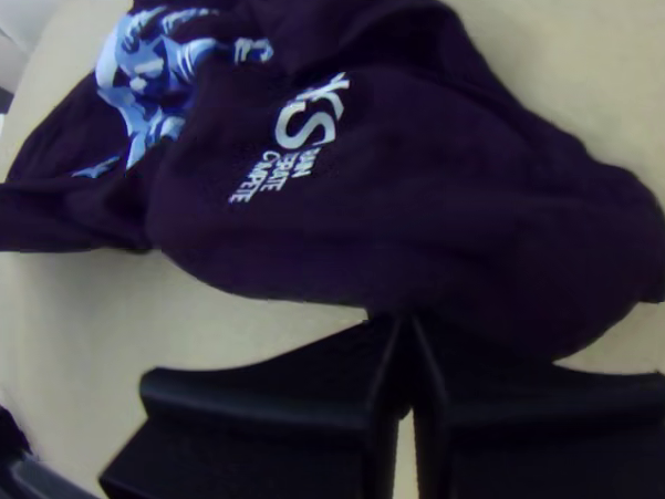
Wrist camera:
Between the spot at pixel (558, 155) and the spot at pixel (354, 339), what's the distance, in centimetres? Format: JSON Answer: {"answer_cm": 13.7}
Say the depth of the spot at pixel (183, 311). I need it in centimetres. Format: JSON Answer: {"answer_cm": 25.2}
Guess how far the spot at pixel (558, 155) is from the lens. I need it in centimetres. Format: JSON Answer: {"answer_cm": 14.9}
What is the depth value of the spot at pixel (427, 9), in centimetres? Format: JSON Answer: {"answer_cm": 16.3}
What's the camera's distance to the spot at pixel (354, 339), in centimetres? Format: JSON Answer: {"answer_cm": 7.7}
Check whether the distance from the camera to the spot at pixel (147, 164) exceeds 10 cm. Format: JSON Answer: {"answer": true}
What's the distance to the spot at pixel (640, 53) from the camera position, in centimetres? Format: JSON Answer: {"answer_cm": 16.8}
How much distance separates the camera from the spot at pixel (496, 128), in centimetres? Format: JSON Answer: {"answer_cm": 14.7}
